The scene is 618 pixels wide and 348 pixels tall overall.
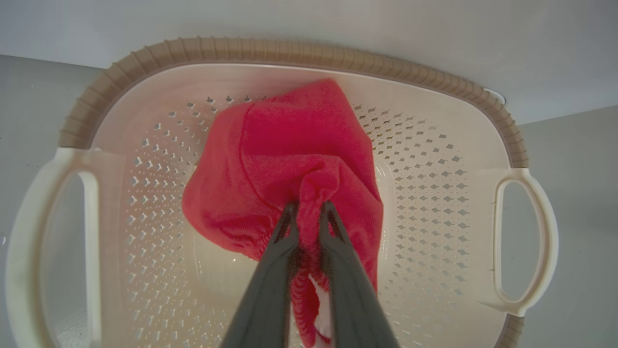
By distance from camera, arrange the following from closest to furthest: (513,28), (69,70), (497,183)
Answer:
(513,28) < (497,183) < (69,70)

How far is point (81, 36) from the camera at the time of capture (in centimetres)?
14.8

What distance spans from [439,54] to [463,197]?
0.378ft

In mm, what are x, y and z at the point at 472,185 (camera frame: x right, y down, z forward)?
(129, 14, 183)

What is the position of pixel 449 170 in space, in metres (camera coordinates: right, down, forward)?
(0.119, 0.001, 0.197)

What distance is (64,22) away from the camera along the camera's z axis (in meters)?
0.134

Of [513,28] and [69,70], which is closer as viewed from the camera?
[513,28]

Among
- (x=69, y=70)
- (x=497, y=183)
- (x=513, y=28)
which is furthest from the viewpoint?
(x=69, y=70)

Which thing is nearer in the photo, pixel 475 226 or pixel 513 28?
pixel 513 28

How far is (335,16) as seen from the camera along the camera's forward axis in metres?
0.117

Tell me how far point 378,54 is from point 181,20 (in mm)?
117

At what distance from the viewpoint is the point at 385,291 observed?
0.242 meters

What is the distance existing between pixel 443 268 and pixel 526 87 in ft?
0.525

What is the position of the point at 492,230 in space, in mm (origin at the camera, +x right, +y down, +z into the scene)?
(136, 46, 170)

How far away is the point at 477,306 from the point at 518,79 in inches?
6.75

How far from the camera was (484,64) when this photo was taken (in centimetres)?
14.9

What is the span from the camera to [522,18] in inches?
4.14

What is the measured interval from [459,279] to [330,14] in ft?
0.706

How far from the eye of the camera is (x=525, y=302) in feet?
0.468

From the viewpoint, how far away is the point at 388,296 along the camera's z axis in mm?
235

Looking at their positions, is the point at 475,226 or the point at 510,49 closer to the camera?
the point at 510,49

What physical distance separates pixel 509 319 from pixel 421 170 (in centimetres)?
12.5

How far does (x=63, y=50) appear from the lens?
16.9 cm
